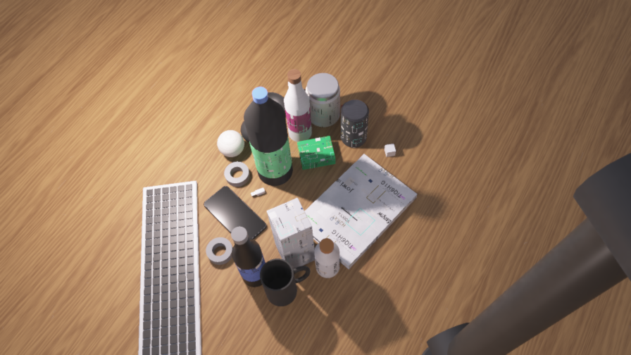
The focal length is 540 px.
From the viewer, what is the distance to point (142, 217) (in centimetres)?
128.8

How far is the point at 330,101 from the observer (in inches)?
51.90

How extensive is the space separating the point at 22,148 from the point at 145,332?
62.4 cm

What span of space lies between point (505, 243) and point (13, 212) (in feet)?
3.843

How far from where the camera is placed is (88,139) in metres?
1.419

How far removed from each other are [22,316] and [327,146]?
2.600 feet

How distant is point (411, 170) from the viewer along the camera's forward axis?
134.0 centimetres

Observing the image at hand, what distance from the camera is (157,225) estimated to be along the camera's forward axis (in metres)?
1.272

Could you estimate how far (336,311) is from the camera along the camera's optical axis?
1.176 m

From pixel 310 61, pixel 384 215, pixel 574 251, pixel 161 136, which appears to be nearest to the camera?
pixel 574 251

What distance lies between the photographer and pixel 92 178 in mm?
1360

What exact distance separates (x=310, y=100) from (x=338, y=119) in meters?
0.120

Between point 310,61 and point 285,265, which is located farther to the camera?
point 310,61

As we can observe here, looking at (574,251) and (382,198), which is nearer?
(574,251)

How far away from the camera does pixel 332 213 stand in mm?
1268

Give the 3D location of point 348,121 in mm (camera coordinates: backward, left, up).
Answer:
(-1279, -77, 132)

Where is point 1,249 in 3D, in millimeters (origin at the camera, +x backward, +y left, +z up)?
(-1275, 736, -169)
